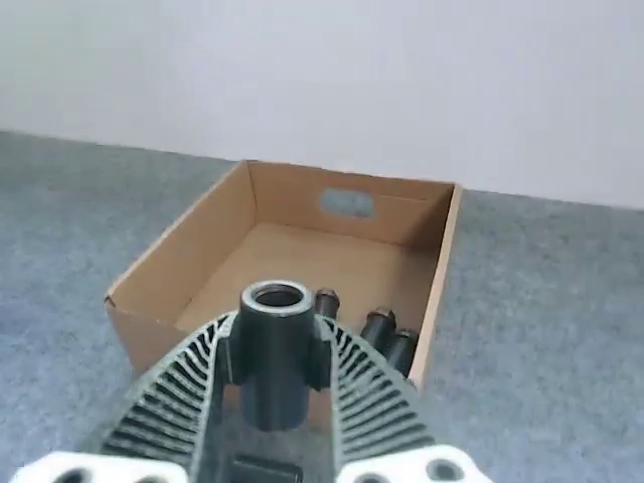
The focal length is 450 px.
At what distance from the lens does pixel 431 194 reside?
36.0 centimetres

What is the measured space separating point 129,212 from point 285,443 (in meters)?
0.319

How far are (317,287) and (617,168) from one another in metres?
0.279

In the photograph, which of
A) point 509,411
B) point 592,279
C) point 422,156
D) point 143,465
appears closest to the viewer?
point 143,465

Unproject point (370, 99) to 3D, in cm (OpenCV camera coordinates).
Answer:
(4.1, -13.8, 43.8)

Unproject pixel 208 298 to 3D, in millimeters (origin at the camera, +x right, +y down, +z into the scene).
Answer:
(-94, 44, 357)

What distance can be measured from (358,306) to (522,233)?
175 mm

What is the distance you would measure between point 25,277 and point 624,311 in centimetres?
48.3

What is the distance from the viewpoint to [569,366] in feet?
0.963

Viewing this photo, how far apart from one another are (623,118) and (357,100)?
22.7 cm

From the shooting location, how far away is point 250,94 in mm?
482

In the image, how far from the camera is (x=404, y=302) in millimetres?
347

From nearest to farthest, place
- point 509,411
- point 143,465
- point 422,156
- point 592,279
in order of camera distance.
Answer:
1. point 143,465
2. point 509,411
3. point 592,279
4. point 422,156

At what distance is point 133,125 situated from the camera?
1.868 feet

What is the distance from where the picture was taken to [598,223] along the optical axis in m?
0.417

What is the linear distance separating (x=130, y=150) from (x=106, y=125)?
41 millimetres

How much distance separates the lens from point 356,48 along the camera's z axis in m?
0.414

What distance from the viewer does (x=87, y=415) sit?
283 millimetres

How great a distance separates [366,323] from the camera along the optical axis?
30.6 cm

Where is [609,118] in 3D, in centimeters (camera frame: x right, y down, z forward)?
(22.9, -10.1, 37.2)

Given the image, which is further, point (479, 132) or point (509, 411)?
point (479, 132)

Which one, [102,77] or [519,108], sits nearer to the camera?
[519,108]

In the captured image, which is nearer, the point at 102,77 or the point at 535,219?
the point at 535,219
